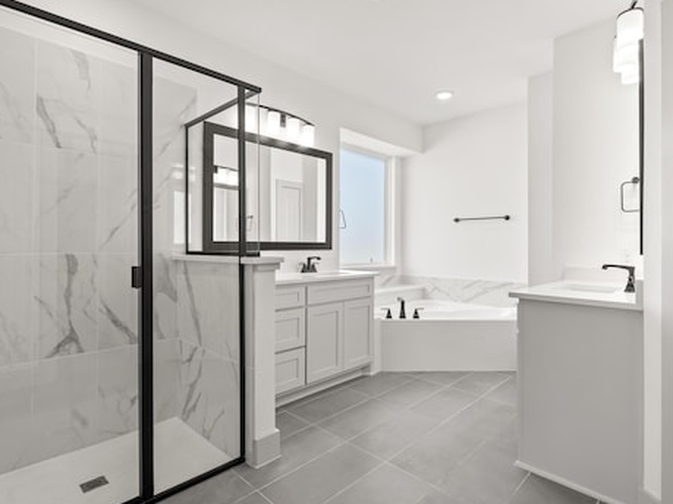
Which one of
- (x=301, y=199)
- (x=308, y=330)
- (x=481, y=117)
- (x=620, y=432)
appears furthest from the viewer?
(x=481, y=117)

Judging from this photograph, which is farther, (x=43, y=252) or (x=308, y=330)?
(x=308, y=330)

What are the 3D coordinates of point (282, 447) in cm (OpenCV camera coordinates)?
(-29, 108, 213)

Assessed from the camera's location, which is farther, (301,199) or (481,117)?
(481,117)

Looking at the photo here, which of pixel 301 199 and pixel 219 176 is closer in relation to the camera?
pixel 219 176

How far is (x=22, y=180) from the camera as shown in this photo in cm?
195

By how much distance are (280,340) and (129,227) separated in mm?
1193

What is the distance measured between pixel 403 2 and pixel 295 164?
151cm

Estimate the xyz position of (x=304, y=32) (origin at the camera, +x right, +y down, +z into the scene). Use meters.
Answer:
(-0.22, -1.54, 2.64)

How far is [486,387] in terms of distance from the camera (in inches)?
114

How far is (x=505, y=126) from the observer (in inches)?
154

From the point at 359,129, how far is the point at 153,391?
118 inches

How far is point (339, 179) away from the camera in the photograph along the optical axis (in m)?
3.66

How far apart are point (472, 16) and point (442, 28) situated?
21 centimetres

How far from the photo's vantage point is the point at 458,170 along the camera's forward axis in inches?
170

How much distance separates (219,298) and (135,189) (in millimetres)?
680

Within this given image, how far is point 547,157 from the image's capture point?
3.09 m

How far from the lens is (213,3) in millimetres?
2347

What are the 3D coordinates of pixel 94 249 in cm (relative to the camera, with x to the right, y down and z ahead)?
(-129, -1, 210)

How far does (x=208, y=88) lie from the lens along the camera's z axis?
229 cm

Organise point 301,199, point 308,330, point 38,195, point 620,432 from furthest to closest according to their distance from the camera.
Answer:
point 301,199 > point 308,330 > point 38,195 > point 620,432

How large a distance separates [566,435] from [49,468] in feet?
8.16

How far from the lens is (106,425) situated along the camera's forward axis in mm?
2100
